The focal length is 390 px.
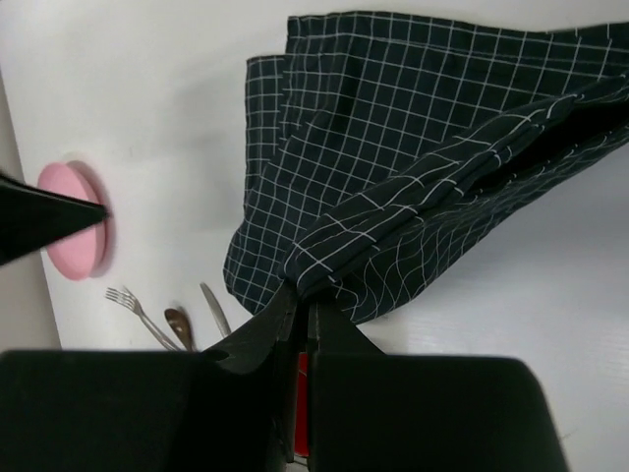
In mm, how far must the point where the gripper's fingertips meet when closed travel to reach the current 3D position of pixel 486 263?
210

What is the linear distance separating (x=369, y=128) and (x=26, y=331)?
31.93 inches

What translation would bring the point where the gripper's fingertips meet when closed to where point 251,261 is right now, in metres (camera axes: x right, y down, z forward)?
(-0.071, 0.011, 0.265)

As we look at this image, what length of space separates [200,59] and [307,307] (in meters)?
0.415

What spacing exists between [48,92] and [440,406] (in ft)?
2.636

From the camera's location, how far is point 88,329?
701 mm

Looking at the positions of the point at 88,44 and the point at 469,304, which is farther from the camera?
the point at 88,44

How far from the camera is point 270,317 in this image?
99 mm

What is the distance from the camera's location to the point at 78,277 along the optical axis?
2.083ft

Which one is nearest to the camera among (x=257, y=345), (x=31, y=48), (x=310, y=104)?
(x=257, y=345)

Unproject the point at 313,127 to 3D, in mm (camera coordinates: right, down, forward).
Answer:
(-9, -97, 355)

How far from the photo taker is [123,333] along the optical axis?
2.091ft

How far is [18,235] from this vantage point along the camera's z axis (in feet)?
1.028

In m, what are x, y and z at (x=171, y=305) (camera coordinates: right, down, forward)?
(-0.217, 0.103, 0.550)

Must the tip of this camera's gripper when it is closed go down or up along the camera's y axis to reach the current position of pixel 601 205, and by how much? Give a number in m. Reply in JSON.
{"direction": "up", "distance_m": 0.038}

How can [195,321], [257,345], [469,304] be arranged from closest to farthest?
[257,345], [469,304], [195,321]

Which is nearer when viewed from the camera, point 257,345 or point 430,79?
point 257,345

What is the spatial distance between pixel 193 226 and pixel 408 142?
0.995ft

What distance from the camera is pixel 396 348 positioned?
36.6cm

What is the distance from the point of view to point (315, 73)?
0.353m

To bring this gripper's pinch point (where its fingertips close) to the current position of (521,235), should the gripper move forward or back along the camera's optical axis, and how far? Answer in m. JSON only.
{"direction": "forward", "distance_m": 0.142}

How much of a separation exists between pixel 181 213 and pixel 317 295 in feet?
1.404

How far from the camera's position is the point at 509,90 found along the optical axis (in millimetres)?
274

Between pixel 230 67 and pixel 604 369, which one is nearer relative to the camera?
pixel 604 369

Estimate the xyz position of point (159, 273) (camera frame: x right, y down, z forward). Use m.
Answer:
(-0.235, 0.058, 0.552)

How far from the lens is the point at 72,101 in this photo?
600mm

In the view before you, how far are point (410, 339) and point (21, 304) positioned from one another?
2.570 ft
